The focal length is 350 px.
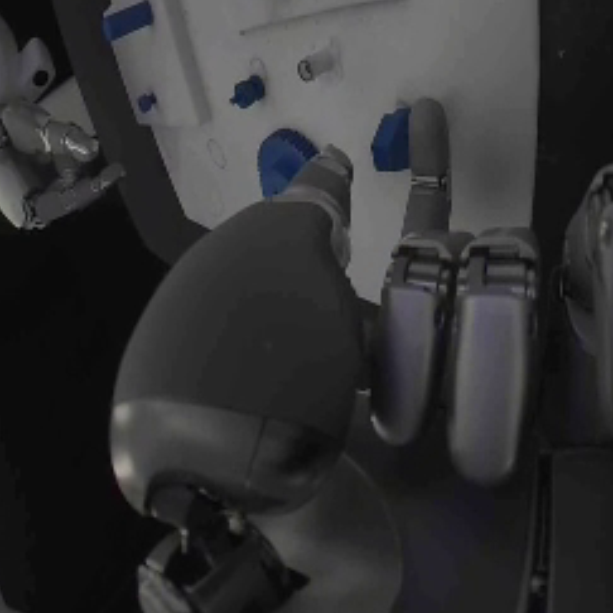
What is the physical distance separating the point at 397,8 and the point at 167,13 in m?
0.172

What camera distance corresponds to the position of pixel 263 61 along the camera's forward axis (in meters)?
0.180

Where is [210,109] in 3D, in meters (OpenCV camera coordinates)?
(-0.077, -0.116, 0.242)

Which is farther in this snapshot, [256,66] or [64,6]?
[64,6]

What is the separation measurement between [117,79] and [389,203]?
1.224ft

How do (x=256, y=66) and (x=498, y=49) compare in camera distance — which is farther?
(x=256, y=66)

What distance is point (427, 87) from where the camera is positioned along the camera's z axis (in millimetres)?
125

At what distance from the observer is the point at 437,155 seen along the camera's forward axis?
0.375 ft

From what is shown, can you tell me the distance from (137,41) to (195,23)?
82 millimetres

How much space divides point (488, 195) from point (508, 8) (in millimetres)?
68

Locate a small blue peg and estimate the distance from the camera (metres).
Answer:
(394, 134), 0.131 metres

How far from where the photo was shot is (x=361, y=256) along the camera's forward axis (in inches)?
8.58

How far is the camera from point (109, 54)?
33.5cm

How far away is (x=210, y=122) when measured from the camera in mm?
253

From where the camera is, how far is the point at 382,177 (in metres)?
0.172

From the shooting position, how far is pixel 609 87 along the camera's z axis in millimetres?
80

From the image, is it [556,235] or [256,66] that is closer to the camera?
[556,235]

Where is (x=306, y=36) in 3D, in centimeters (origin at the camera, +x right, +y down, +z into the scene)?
(-0.3, -10.7, 15.1)
